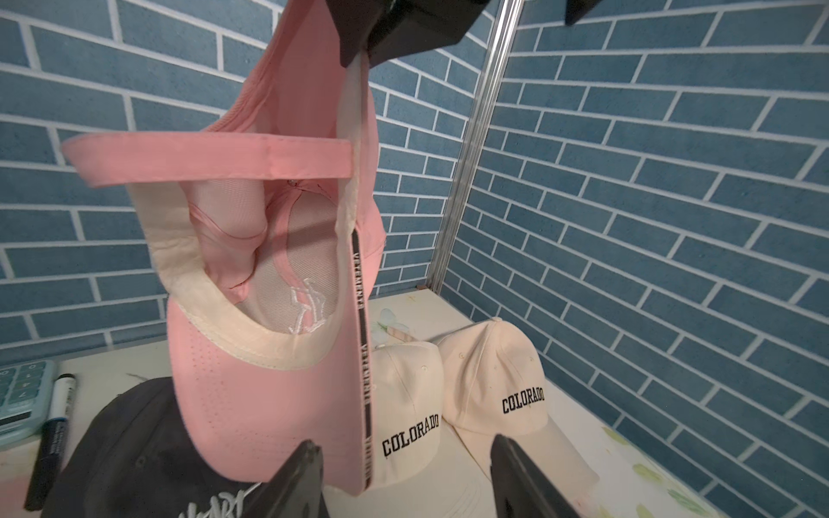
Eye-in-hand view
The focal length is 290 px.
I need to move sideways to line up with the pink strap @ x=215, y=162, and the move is 6.7 centimetres left.
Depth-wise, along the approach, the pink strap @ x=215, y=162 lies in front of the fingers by 4.7 centimetres.
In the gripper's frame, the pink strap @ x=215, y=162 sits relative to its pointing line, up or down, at 7.6 centimetres up.
